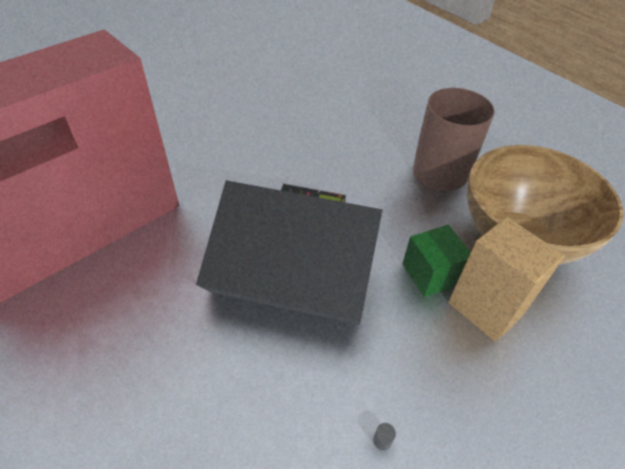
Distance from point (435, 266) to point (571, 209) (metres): 0.18m
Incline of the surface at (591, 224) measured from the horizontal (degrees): 62 deg
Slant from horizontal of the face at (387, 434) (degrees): 0 deg
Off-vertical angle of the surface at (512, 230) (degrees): 90 deg
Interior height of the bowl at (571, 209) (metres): 0.06m
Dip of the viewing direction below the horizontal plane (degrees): 49 deg
